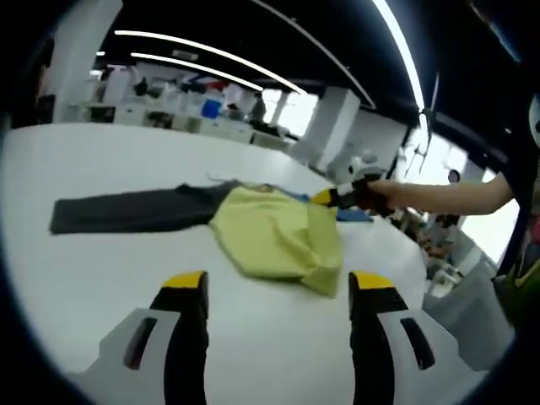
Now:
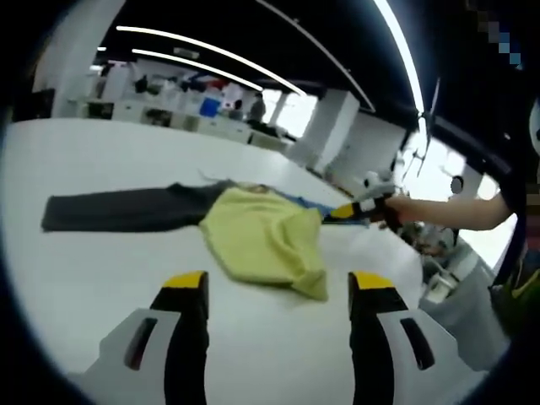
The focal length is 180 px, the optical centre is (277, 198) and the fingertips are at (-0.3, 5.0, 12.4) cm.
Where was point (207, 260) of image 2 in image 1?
[218, 258]
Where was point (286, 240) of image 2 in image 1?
[295, 236]
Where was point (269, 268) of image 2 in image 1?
[279, 264]
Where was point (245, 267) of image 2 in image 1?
[255, 263]
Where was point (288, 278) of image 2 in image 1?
[299, 272]
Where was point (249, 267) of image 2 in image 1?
[259, 263]
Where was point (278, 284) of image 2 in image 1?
[289, 279]
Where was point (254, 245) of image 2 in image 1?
[263, 243]
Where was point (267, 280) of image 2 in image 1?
[277, 275]
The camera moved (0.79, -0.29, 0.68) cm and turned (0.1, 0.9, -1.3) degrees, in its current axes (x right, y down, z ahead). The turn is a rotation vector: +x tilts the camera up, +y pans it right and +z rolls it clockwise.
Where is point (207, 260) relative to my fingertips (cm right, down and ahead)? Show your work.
In image 1: (218, 258)
Lens distortion: small
Corrected for the turn = (218, 258) rotated by (-0.1, -0.9, 1.3) degrees = (213, 257)
Shift in x = 213 − 207 = 6 px, too small to triangulate
Estimated depth ≈ 22.5 cm
Right of the camera ≈ -9.6 cm
Down from the camera ≈ 8.5 cm
Offset = (right, down, depth) − fingertips = (-9.6, 8.5, 22.5) − (-0.3, 5.0, 12.4) = (-9.3, 3.5, 10.1) cm
Between the fingers? no
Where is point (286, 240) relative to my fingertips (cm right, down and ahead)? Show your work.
In image 1: (295, 236)
Lens distortion: small
Corrected for the turn = (295, 236) rotated by (-0.1, -0.9, 1.3) degrees = (291, 237)
Shift in x = 291 − 286 = 5 px, too small to triangulate
Estimated depth ≈ 31.9 cm
Right of the camera = (x − centre x) × depth / focal length = (286 − 277) × 31.9 / 180 = 1.6 cm
Down from the camera = (y − centre y) × depth / focal length = (240 − 198) × 31.9 / 180 = 7.4 cm
Offset = (right, down, depth) − fingertips = (1.6, 7.4, 31.9) − (-0.3, 5.0, 12.4) = (1.9, 2.4, 19.5) cm
Between the fingers? no
